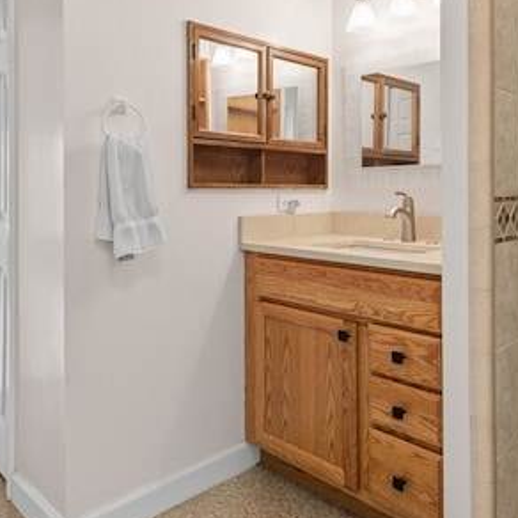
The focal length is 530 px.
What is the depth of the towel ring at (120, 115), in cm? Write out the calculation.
Edges: (100, 118), (144, 118)
True size: about 14.8 cm
Size in pixels = 144 - 100 = 44 px
Depth = focal length * true size / size in pixels = 530 * 14.8 / 44 = 178.3 cm
